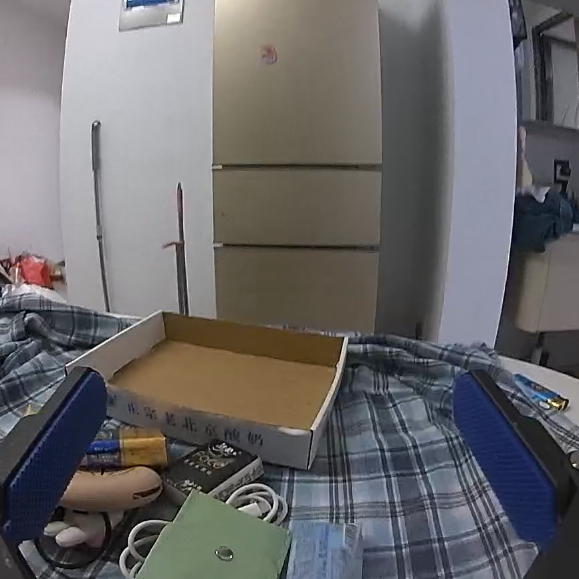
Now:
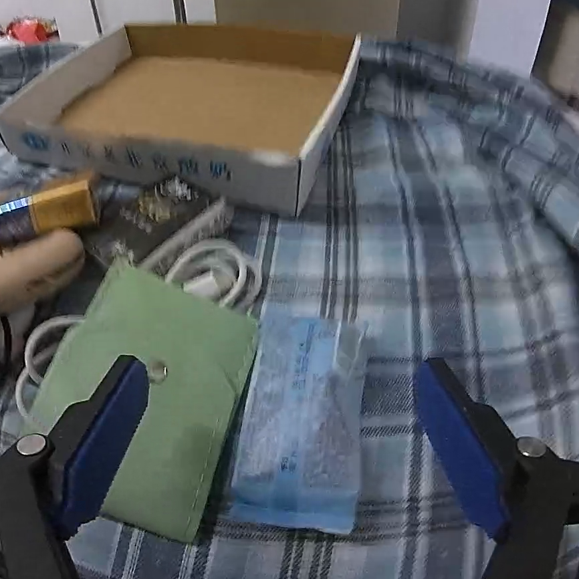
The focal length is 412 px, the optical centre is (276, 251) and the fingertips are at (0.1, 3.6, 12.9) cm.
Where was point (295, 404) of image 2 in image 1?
[322, 566]
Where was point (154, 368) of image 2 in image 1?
[223, 553]
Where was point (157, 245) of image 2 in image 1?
[217, 484]
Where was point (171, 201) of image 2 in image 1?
[223, 456]
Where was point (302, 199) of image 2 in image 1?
[311, 458]
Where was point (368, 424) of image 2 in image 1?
out of view
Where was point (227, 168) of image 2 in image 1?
[261, 438]
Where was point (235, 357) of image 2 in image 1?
[275, 550]
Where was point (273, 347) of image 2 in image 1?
[303, 538]
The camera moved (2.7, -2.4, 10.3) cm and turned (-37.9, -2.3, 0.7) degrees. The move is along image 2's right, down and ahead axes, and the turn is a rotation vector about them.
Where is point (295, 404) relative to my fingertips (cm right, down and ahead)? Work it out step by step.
Same point in image 1: (322, 566)
Lens distortion: too large to triangulate
Estimated depth: about 12.7 cm
Right of the camera: about 0.6 cm
Down from the camera: about 4.9 cm
From the fingertips = (right, down, depth) - fingertips = (0.6, 4.9, 12.7) - (0.1, 3.6, 12.9) = (0.5, 1.3, -0.2) cm
Would closing now pinch that exact spot? maybe
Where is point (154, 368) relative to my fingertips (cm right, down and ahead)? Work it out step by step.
Same point in image 1: (223, 553)
Lens distortion: too large to triangulate
Estimated depth: about 14.3 cm
Right of the camera: about -4.5 cm
Down from the camera: about 4.3 cm
From the fingertips = (right, down, depth) - fingertips = (-4.5, 4.3, 14.3) - (0.1, 3.6, 12.9) = (-4.6, 0.7, 1.4) cm
Would closing now pinch that exact spot? maybe
